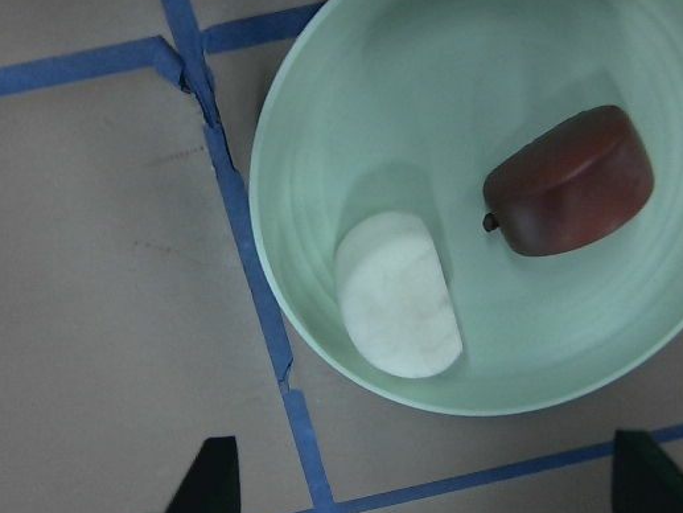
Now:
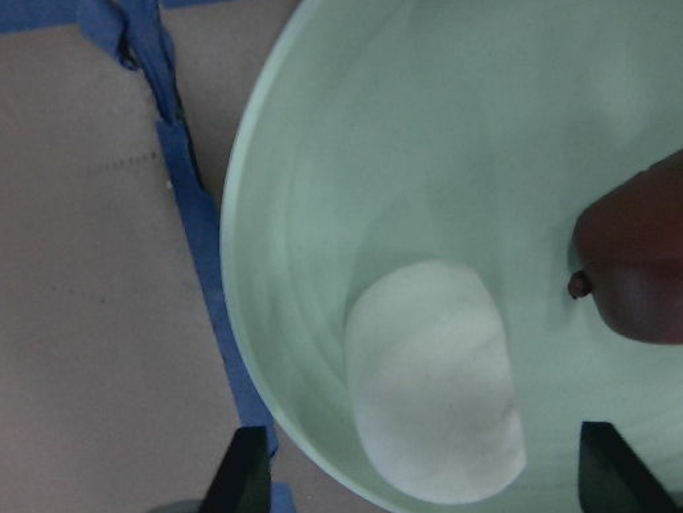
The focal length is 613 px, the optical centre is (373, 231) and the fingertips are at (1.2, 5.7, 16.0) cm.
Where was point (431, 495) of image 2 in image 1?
[397, 368]
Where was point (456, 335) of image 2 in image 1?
[403, 251]
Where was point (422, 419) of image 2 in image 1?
[384, 309]
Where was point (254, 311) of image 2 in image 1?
[272, 246]
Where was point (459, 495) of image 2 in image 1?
[416, 368]
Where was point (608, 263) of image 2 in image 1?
[500, 201]
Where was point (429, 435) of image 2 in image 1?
[390, 321]
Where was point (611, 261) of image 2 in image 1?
[502, 200]
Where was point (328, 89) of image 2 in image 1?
[313, 98]
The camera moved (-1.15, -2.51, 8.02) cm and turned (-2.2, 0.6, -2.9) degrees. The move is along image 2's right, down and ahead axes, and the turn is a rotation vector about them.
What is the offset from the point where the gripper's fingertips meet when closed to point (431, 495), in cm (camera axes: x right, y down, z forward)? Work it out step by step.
Match in image 1: (397, 368)
Lens distortion: small
With the camera's turn undone = (397, 368) rotated by (2.2, -0.6, 2.9) degrees = (384, 344)
Parallax in y = 344 - 495 = -151 px
Pixels from centre = 344 - 231 = 113 px
Depth = (focal length * move down - pixels from centre * move ahead) / parallax = (613 * (-2.51) - 113 * 8.02) / (-151) = (-1538.63 - 906.26) / (-151) = -2444.89 / (-151) = 16.2 cm
Right of the camera = (x - centre x) * depth / focal length = (431 - 373) * 16.2 / 613 = 1.5 cm
Down from the camera = (y - centre y) * depth / focal length = (495 - 231) * 16.2 / 613 = 7.0 cm
Offset = (right, down, depth) - fingertips = (1.5, 7.0, 16.2) - (1.2, 5.7, 16.0) = (0.3, 1.3, 0.2) cm
Is that point where the fingertips would close? maybe
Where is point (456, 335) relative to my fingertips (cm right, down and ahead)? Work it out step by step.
Match in image 1: (403, 251)
Lens distortion: small
With the camera's turn undone = (403, 251) rotated by (2.2, -0.6, 2.9) degrees = (396, 229)
Parallax in y = 229 - 335 = -106 px
Pixels from centre = 229 - 231 = -2 px
Depth = (focal length * move down - pixels from centre * move ahead) / parallax = (613 * (-2.51) - (-2) * 8.02) / (-106) = (-1538.63 - (-16.04)) / (-106) = -1522.59 / (-106) = 14.4 cm
Right of the camera = (x - centre x) * depth / focal length = (456 - 373) * 14.4 / 613 = 1.9 cm
Down from the camera = (y - centre y) * depth / focal length = (335 - 231) * 14.4 / 613 = 2.4 cm
Offset = (right, down, depth) - fingertips = (1.9, 2.4, 14.4) - (1.2, 5.7, 16.0) = (0.7, -3.3, -1.6) cm
Is that point where the fingertips would close? no
